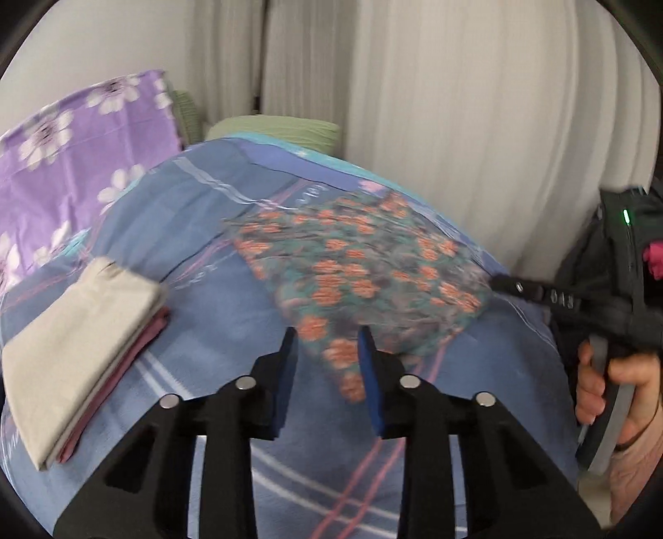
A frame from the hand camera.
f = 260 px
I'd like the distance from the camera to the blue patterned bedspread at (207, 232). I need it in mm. Depth: 371 mm.
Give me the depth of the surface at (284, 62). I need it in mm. I'd estimate 672 mm.
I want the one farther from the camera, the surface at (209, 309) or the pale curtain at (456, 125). The pale curtain at (456, 125), it's more distant.
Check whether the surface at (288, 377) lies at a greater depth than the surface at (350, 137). no
